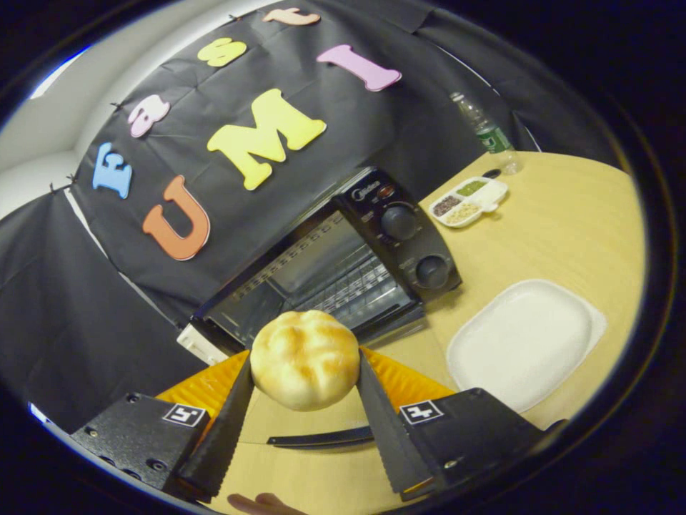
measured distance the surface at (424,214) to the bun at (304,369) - 20.3 cm.
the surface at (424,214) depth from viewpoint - 23.3 cm.
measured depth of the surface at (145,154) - 59.5 cm.
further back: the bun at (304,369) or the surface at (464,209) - The surface at (464,209).
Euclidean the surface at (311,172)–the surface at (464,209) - 47.4 cm.
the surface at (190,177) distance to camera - 66.1 cm.
